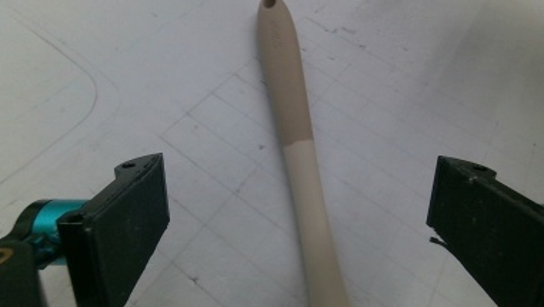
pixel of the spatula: (x=300, y=160)
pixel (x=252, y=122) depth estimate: 16.7 cm
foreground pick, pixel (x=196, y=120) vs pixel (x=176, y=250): Pixel (x=176, y=250)
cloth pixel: Cloth not found
